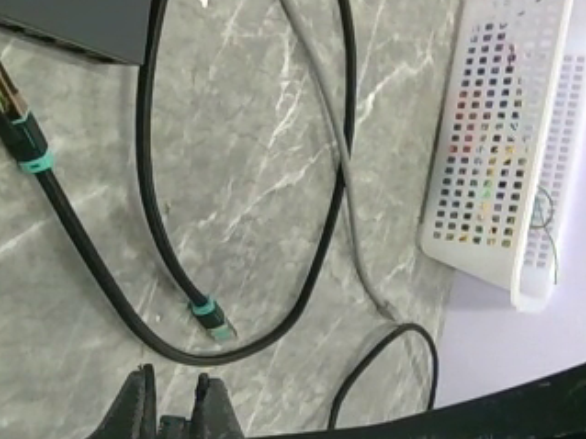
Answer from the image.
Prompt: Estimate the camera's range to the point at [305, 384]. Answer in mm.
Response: 536mm from the camera.

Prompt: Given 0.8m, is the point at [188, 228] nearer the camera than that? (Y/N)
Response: Y.

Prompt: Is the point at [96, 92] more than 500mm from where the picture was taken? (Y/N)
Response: N.

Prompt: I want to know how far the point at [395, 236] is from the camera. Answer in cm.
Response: I'd estimate 67.6cm.

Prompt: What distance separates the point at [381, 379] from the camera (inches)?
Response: The depth is 27.5in.

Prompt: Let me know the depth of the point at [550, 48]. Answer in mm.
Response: I'd say 670mm.

